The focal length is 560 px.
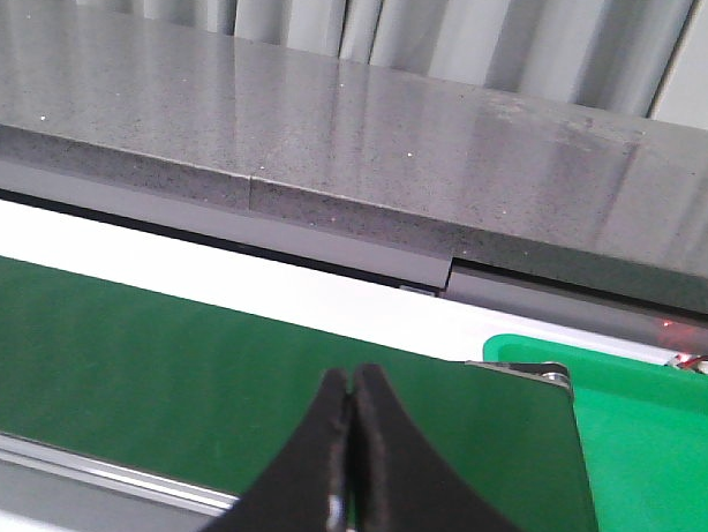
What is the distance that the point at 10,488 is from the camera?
0.34 m

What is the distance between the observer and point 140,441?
31.6 centimetres

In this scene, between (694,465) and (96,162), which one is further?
(96,162)

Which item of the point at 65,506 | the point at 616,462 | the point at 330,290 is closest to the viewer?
the point at 65,506

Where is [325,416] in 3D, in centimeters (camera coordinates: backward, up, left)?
(-9.1, -2.4, 0.5)

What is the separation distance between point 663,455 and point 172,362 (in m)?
0.37

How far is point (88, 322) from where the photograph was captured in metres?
0.39

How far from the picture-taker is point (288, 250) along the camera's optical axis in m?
0.59

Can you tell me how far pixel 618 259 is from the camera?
1.708 feet

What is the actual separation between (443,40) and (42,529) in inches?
33.21

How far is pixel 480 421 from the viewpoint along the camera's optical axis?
361 mm

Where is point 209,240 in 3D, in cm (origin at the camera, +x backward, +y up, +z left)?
(-60.3, 2.7, 15.4)

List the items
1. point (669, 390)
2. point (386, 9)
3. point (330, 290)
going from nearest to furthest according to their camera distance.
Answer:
point (669, 390)
point (330, 290)
point (386, 9)

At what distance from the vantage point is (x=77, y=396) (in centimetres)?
33.5

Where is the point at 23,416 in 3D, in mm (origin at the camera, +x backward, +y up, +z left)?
(-318, -83, 183)

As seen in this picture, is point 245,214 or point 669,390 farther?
point 245,214

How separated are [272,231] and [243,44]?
1.701ft

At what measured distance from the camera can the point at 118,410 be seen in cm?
33.1

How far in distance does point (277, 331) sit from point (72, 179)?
332 mm

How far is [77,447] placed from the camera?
0.31 metres

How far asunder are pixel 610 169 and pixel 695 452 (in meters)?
0.39

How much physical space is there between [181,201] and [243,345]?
24.7 cm

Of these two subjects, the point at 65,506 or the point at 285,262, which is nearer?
the point at 65,506
